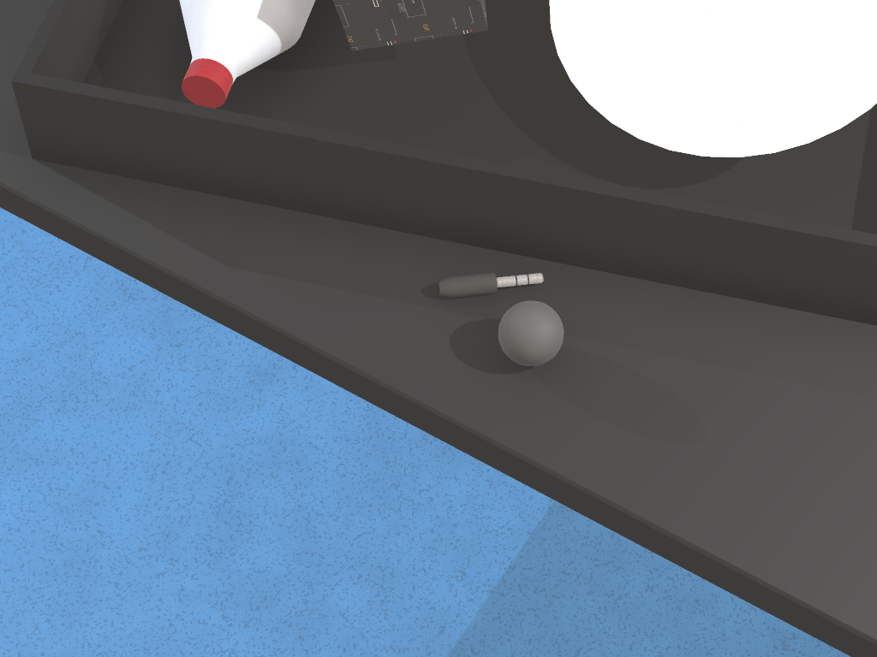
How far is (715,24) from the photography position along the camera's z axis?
123.6 centimetres

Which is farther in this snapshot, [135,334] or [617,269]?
[135,334]

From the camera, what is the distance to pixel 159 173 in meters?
1.240

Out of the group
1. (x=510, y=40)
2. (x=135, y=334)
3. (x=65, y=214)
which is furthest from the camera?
(x=135, y=334)

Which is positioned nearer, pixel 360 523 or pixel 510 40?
pixel 510 40

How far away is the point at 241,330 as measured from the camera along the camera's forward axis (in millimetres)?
1208

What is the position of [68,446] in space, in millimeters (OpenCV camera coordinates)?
(-368, 118, 1888)

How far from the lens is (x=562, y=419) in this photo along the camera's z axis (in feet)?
3.738

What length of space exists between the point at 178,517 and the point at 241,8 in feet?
2.391

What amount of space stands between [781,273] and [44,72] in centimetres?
48.7

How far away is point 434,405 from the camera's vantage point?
1.146m

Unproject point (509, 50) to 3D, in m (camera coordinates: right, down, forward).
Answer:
(0.049, -0.193, 1.314)

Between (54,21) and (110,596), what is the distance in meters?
0.721

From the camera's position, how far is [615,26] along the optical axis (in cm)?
124.9

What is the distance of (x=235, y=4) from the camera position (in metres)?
1.238

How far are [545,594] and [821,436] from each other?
27.39 inches

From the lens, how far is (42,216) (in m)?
1.249
